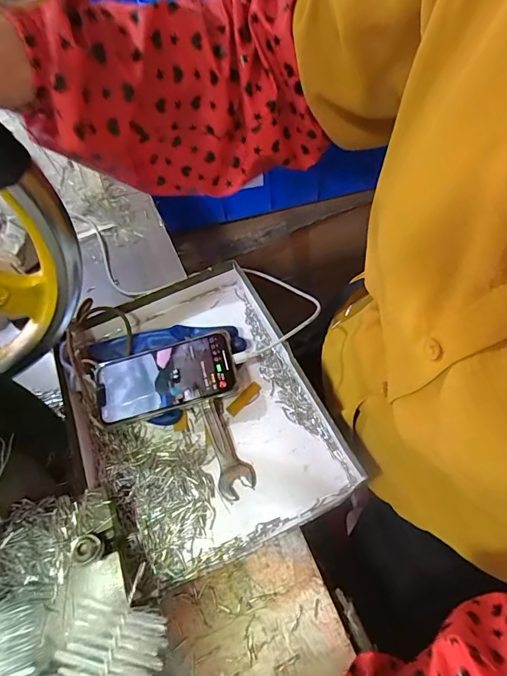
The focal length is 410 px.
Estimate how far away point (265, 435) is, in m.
0.405
